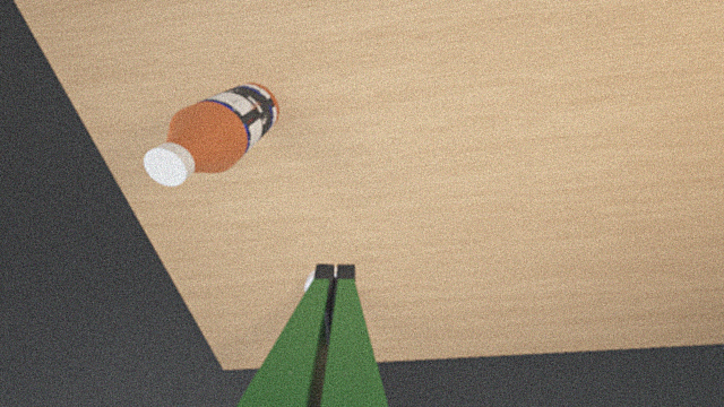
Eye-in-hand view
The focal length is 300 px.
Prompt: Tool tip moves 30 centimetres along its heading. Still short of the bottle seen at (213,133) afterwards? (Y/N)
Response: N

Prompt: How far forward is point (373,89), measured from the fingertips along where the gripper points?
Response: Estimated 32.5 centimetres.

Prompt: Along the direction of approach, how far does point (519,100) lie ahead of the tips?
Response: I'd say 32.2 centimetres.

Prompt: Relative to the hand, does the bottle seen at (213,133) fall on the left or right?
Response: left

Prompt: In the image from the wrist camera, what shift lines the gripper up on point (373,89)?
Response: Just 2.3 centimetres right and 0.8 centimetres up.

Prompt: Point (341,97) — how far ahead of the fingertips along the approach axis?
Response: 32.5 centimetres more.

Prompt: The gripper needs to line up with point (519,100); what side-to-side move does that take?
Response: 21.3 centimetres right or so.

